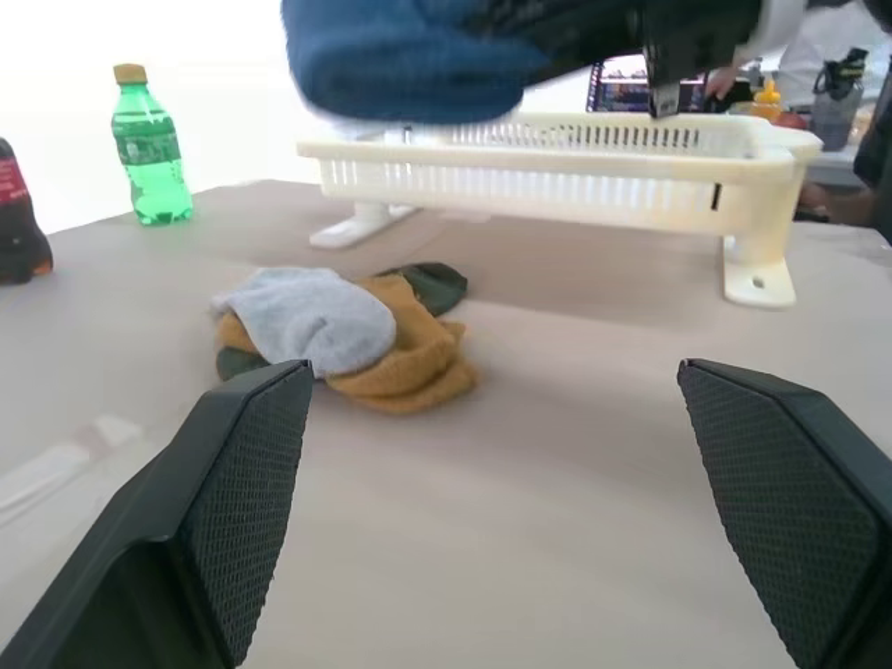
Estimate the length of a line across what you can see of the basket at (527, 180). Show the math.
Real span: about 40.7 cm
Endpoints: (300, 149), (791, 216)
Span in the image = sqrt((791 - 300)^2 + (216 - 149)^2) = 496 px
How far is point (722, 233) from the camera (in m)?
0.39
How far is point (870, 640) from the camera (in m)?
0.06
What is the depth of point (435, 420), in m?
0.29
